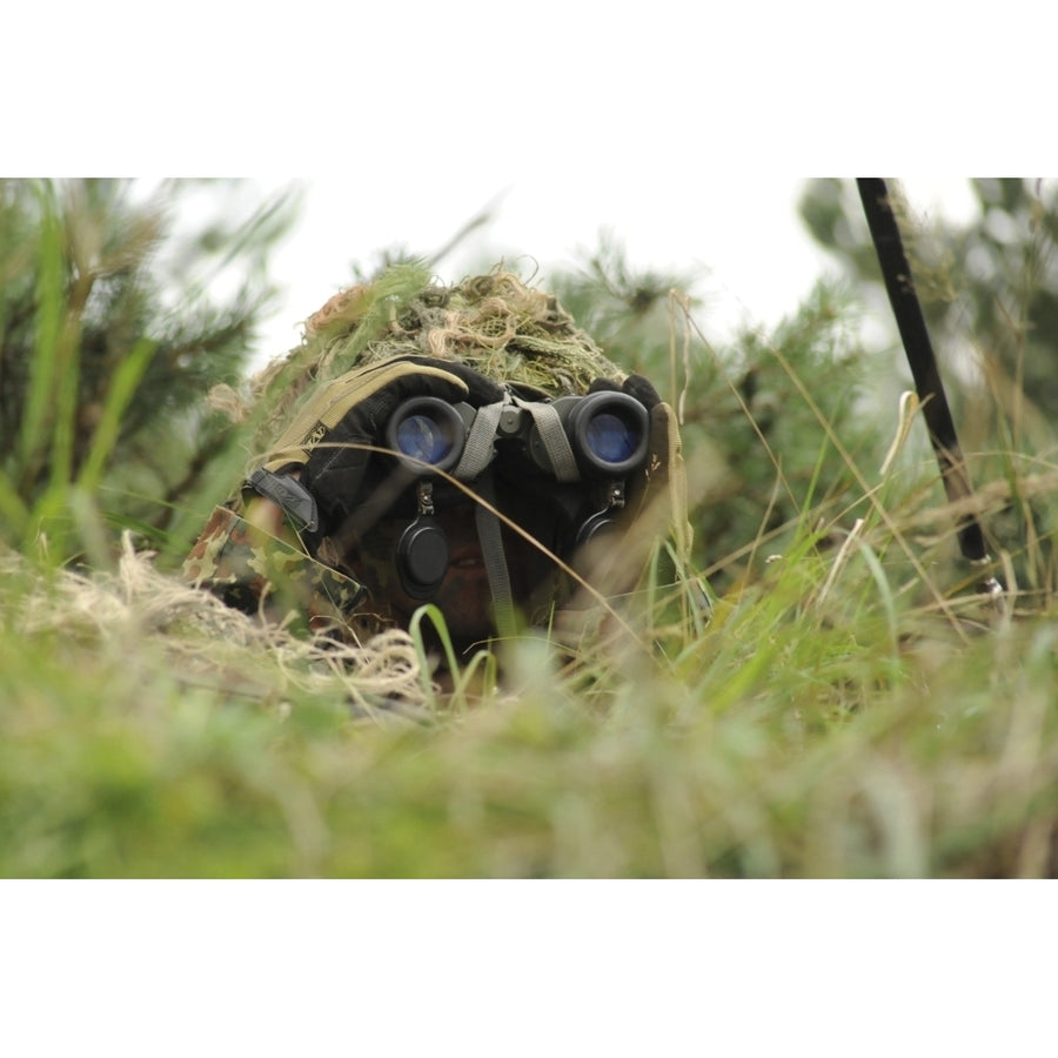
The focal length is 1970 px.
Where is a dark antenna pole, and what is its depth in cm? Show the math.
Location: (923, 363)
Edge pixels: (866, 176), (990, 593)
Apparent size = sqrt((990 - 866)^2 + (593 - 176)^2) = 435 px
True size ≈ 31.7 cm
Distance = focal length * true size / apparent size = 1970 * 31.7 / 435 = 143.6 cm
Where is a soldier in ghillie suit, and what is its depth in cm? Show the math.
Location: (446, 467)
Edge pixels: (216, 509), (675, 435)
Apparent size = sqrt((675 - 216)^2 + (509 - 435)^2) = 465 px
True size ≈ 32.9 cm
Distance = focal length * true size / apparent size = 1970 * 32.9 / 465 = 139.4 cm
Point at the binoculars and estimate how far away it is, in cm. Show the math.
Location: (520, 430)
Edge pixels: (386, 433), (647, 433)
Apparent size = 647 - 386 = 261 px
True size ≈ 18.3 cm
Distance = focal length * true size / apparent size = 1970 * 18.3 / 261 = 138.1 cm
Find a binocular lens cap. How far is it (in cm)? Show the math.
Location: (422, 557)
Edge pixels: (420, 597), (426, 516)
Apparent size = sqrt((426 - 420)^2 + (597 - 516)^2) = 81 px
True size ≈ 5.6 cm
Distance = focal length * true size / apparent size = 1970 * 5.6 / 81 = 136.2 cm
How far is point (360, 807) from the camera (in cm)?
90.8
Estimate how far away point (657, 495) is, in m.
1.410
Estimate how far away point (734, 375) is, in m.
2.019
